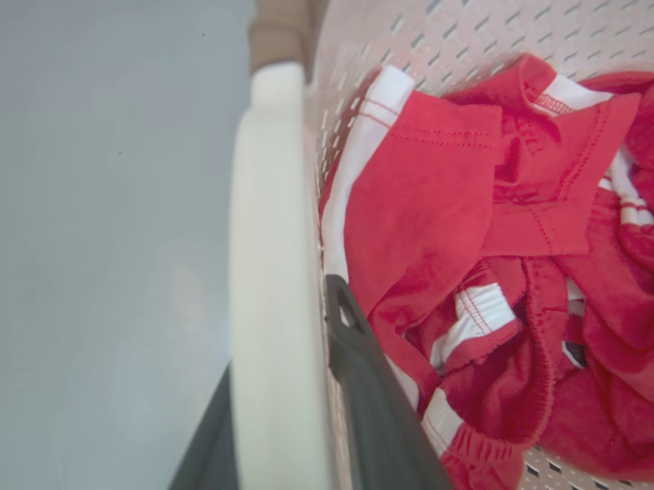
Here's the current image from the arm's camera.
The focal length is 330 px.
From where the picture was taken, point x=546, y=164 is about 6 inches away.
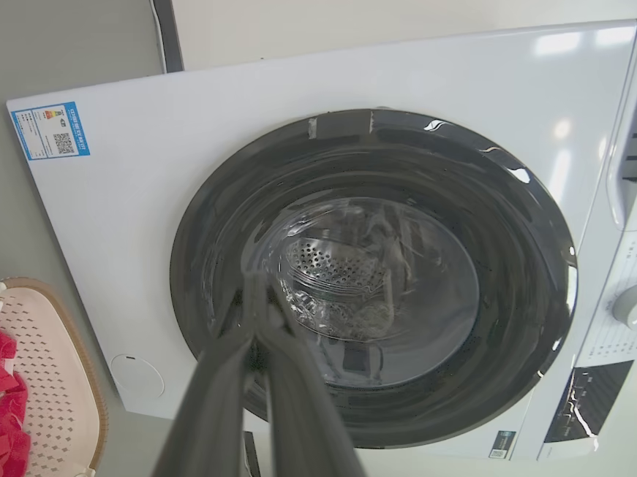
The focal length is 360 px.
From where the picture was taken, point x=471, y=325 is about 18 inches away.
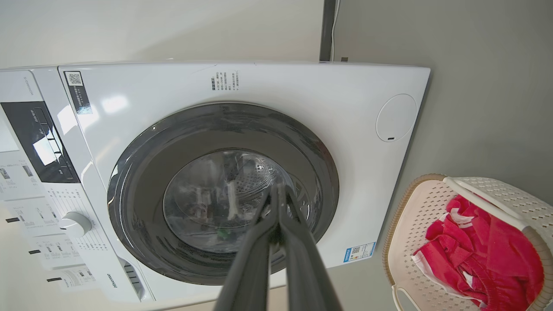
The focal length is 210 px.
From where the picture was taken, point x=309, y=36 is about 30 inches away.
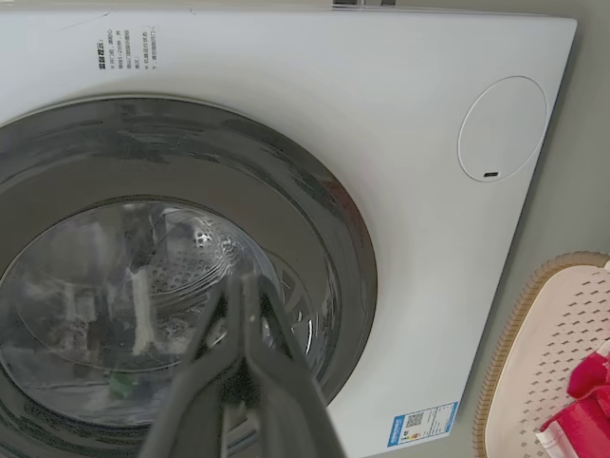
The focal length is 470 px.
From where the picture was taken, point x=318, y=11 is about 16 inches away.
